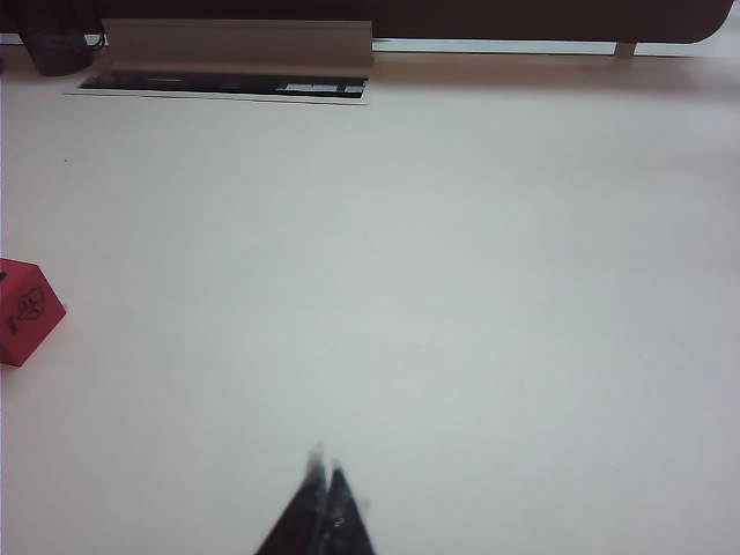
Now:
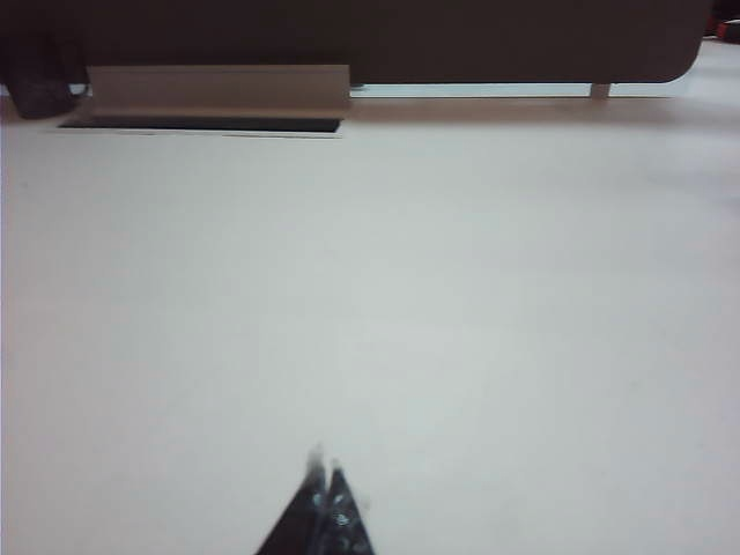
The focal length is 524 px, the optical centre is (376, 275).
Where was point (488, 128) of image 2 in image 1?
[512, 95]
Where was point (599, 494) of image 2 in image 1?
[609, 490]
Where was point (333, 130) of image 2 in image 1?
[358, 95]
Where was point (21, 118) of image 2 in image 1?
[40, 75]
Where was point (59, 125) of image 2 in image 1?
[79, 85]
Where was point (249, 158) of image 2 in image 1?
[275, 129]
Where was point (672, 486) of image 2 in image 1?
[669, 484]
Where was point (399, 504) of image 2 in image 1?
[443, 497]
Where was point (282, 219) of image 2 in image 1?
[316, 204]
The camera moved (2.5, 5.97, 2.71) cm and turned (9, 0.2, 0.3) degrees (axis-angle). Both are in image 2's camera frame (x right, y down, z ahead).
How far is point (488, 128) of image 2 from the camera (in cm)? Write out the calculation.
Same point in image 1: (512, 95)
Lens distortion: small
With the camera's turn undone = (512, 95) rotated by (-9, -0.2, -0.3) degrees = (504, 182)
Disparity in y = 182 - 128 = 54 px
Pixels from centre = 182 - 275 = -93 px
Depth = (focal length * move down - pixels from centre * move ahead) / disparity = (524 * 5.97 - (-93) * 2.71) / 54 = (3128.28 - (-252.03)) / 54 = 3380.31 / 54 = 62.6 cm
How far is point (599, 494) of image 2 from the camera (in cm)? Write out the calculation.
Same point in image 1: (609, 490)
Lens distortion: small
With the camera's turn undone = (609, 490) rotated by (-9, -0.2, -0.3) degrees = (627, 592)
Disparity in y = 592 - 494 = 98 px
Pixels from centre = 592 - 275 = 317 px
Depth = (focal length * move down - pixels from centre * move ahead) / disparity = (524 * 5.97 - 317 * 2.71) / 98 = (3128.28 - 859.07) / 98 = 2269.21 / 98 = 23.2 cm
